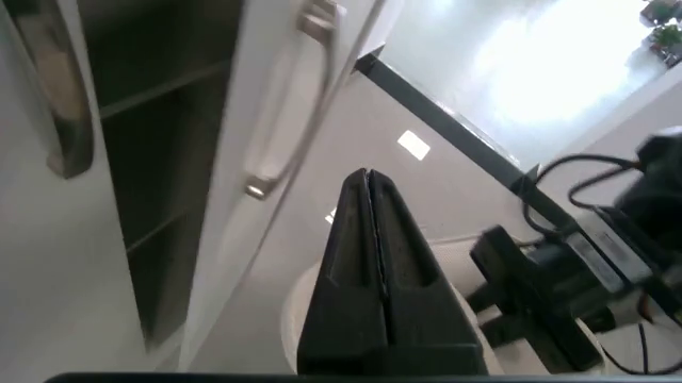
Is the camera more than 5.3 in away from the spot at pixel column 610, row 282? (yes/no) yes
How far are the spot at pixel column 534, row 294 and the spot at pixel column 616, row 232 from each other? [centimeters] around 7.2 cm
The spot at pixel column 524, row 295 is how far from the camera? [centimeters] around 25.5 cm
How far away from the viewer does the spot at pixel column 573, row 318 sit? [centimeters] around 24.6 cm
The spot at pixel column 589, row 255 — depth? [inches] around 9.7 in
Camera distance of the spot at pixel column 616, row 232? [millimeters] around 245 mm
